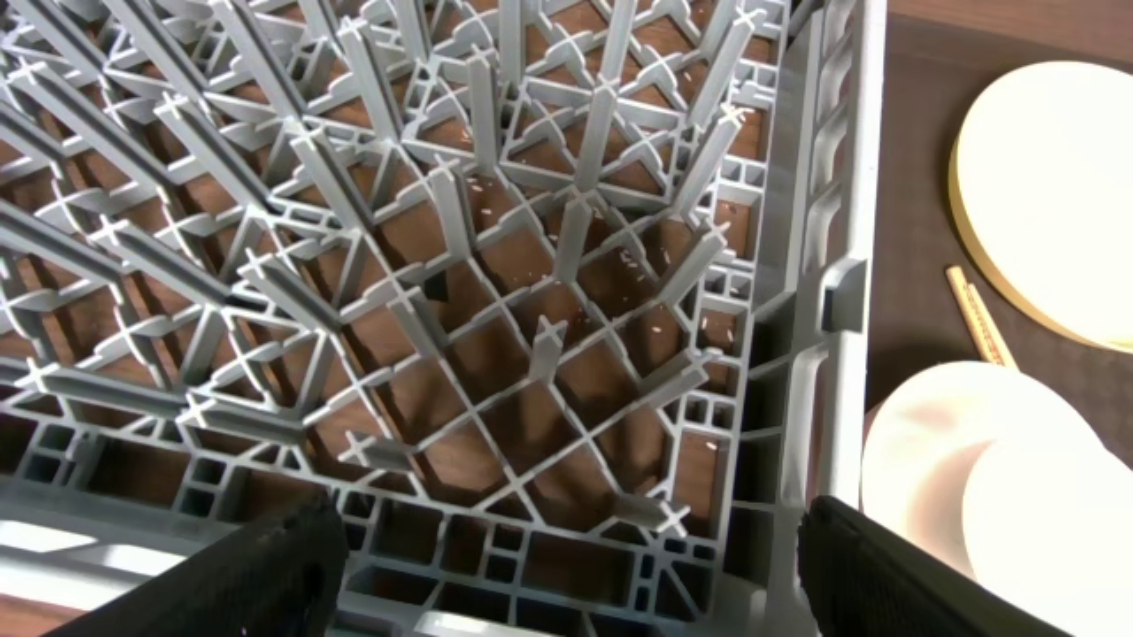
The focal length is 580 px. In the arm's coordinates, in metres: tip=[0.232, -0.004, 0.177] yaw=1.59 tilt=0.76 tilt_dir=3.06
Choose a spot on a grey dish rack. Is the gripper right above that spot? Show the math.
Grey dish rack: pixel (124, 485)
Where the gripper would land: (529, 507)
Error right in the image ≈ -0.184 m
Error up in the image ≈ 0.007 m
Image right, in the arm's axes = (cos(yaw), sin(yaw)) = (cos(1.59), sin(1.59)) = (-0.019, 1.000)
Image up, in the arm's axes = (-sin(yaw), cos(yaw)) = (-1.000, -0.019)
Move = error right · image right + error up · image up = -0.184 · (-0.019, 1.000) + 0.007 · (-1.000, -0.019) = (-0.004, -0.184) m
Target = tip + move = (0.232, -0.004) + (-0.004, -0.184) = (0.228, -0.188) m
Length of the move = √((-0.004)² + (-0.184)²) = 0.184 m
Lined up (within 0.02 m)? 0.184 ≥ 0.02, so no
